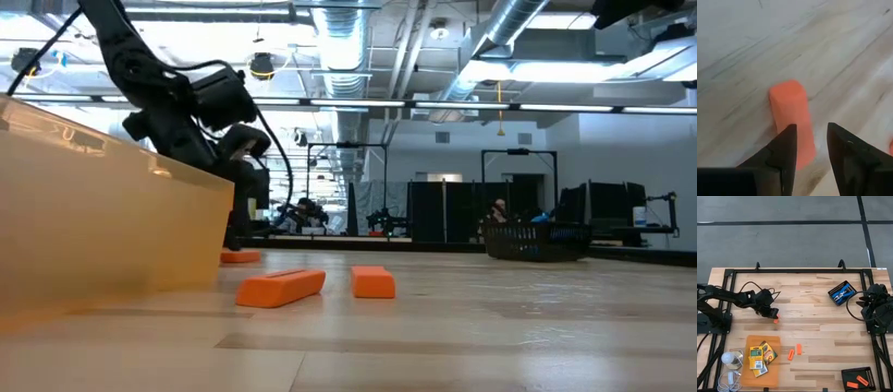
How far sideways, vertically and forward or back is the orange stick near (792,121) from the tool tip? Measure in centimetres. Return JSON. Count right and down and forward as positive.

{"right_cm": -1.3, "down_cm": -0.5, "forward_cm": 0.3}

